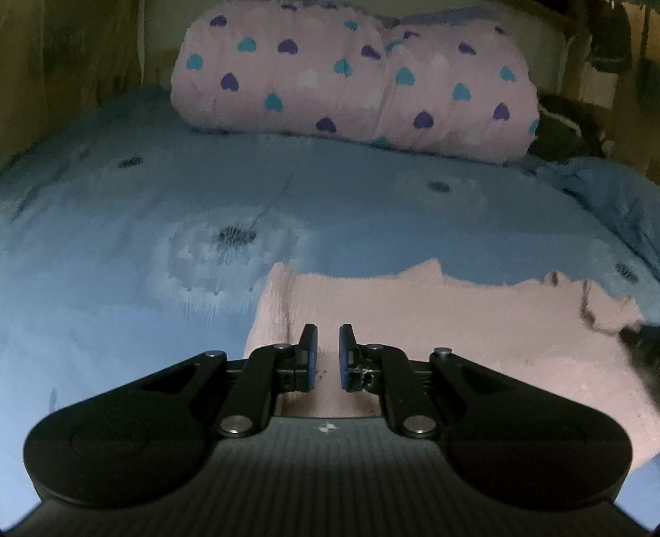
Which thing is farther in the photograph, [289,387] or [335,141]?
[335,141]

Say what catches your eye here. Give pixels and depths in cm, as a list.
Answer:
- pale pink knit garment [433, 323]: 23.3 cm
- blue bedsheet [122, 256]: 27.3 cm

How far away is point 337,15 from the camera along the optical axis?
0.516m

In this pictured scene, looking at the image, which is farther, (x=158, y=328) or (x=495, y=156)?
(x=495, y=156)

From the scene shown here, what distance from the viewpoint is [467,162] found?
0.620 metres

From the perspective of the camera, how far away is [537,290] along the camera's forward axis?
264 millimetres

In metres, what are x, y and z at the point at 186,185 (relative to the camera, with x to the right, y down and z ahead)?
(-0.211, -0.121, 0.411)

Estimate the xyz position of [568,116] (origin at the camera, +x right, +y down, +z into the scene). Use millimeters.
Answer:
(893, -562, 797)

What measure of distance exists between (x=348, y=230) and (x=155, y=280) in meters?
0.207

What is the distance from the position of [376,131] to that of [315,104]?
134 millimetres

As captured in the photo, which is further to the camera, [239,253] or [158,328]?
[239,253]

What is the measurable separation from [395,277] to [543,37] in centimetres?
139.9

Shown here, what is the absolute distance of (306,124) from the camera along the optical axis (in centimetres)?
58.0

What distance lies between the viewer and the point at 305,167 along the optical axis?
482mm

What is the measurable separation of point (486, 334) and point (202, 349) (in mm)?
219

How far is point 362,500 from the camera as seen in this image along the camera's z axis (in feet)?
0.133

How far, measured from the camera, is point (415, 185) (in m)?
0.488

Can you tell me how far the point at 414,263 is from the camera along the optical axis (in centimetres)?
30.2
